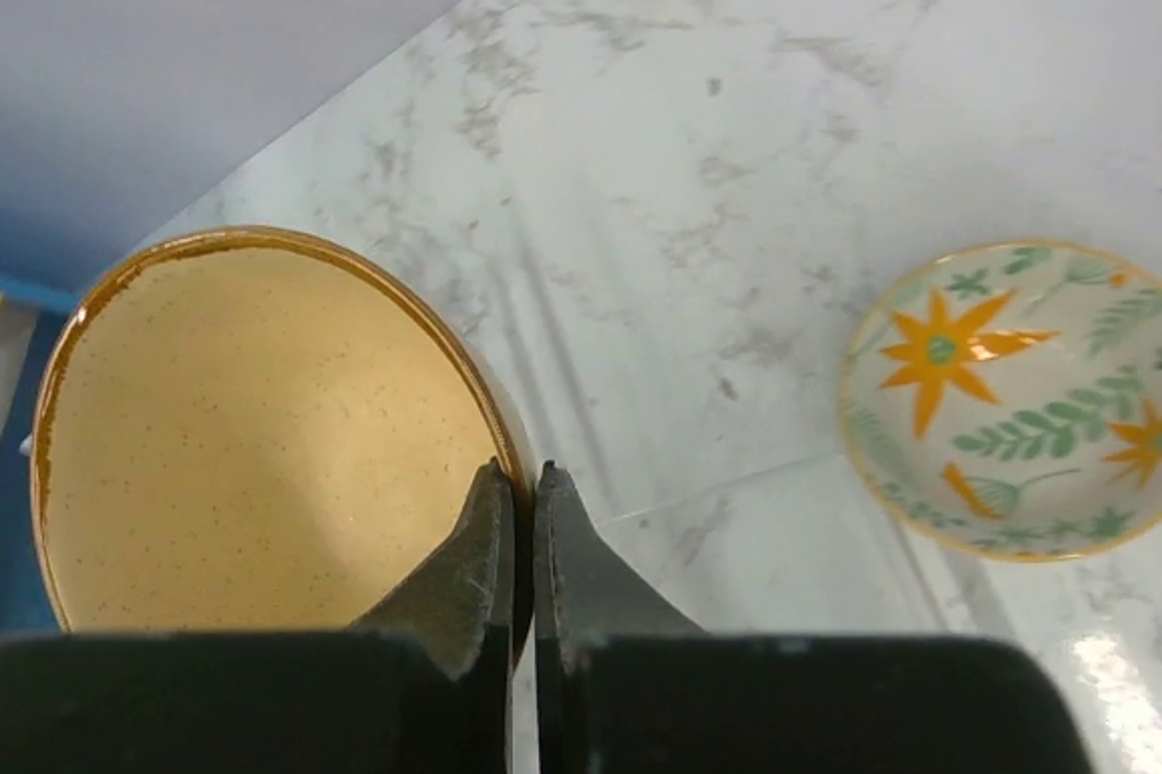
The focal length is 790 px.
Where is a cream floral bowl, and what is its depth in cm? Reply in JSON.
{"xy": [1014, 395], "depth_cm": 32.4}
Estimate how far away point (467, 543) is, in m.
0.10
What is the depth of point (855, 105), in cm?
39.6
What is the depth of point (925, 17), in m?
0.39
